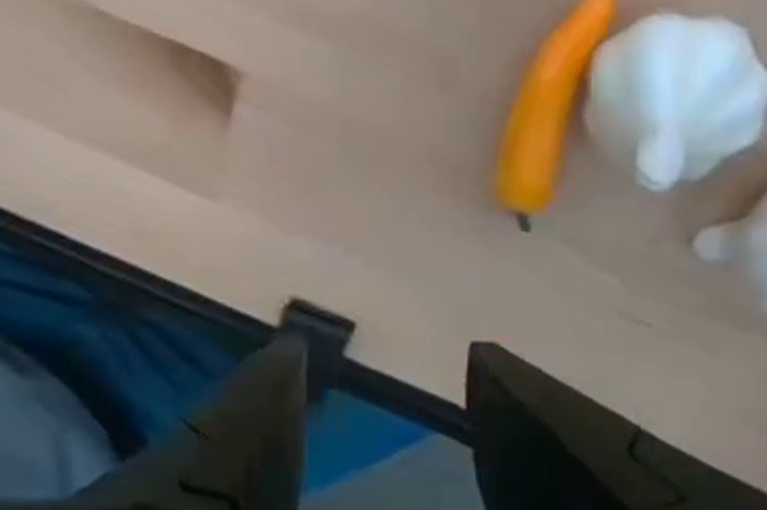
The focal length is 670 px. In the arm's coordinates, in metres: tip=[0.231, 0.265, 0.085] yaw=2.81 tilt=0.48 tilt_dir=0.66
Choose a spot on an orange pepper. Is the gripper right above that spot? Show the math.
Orange pepper: at (540, 114)
Going straight down, the gripper lands at: (462, 104)
Gap right in the image: about 0.018 m
Gap up in the image: about 0.007 m
Image right, in the arm's axes = (cos(yaw), sin(yaw)) = (cos(2.81), sin(2.81)) = (-0.946, 0.326)
Image up, in the arm's axes = (-sin(yaw), cos(yaw)) = (-0.326, -0.946)
Move = gap right * image right + gap up * image up = 0.018 * (-0.946, 0.326) + 0.007 * (-0.326, -0.946) = (-0.019, -0.001) m
Goal = tip + move = (0.231, 0.265) + (-0.019, -0.001) = (0.212, 0.264) m
Distance to move = sqrt((-0.019)^2 + (-0.001)^2) = 0.019 m
Lined up (within 0.02 m)? 0.019 < 0.02, so yes
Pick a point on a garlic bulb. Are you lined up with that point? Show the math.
Garlic bulb: at (679, 81)
Going straight down, the gripper lands at: (462, 104)
Gap right in the image: about 0.042 m
Gap up in the image: about 0.023 m
Image right, in the arm's axes = (cos(yaw), sin(yaw)) = (cos(2.81), sin(2.81)) = (-0.946, 0.326)
Image up, in the arm's axes = (-sin(yaw), cos(yaw)) = (-0.326, -0.946)
Move = gap right * image right + gap up * image up = 0.042 * (-0.946, 0.326) + 0.023 * (-0.326, -0.946) = (-0.047, -0.008) m
Goal = tip + move = (0.231, 0.265) + (-0.047, -0.008) = (0.184, 0.257) m
Distance to move = sqrt((-0.047)^2 + (-0.008)^2) = 0.048 m
Lined up (within 0.02 m)? 0.048 >= 0.02, so no
